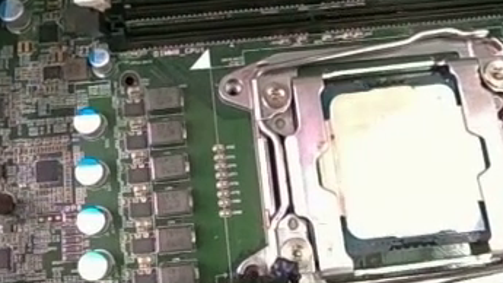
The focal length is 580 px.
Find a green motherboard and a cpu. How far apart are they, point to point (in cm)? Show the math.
Green motherboard: at (22, 158), depth ≈ 17.7 cm
Cpu: at (400, 158), depth ≈ 17.0 cm
Difference in the image plane ≈ 11.4 cm
Depth difference = 17.7 - 17.0 = 0.7 cm
Total distance = √(difference in the image plane² + depth difference²) = √(11.4² + 0.7²) = 11.4 cm
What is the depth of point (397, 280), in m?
0.17
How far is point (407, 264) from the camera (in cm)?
16.4
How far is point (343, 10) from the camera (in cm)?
18.8
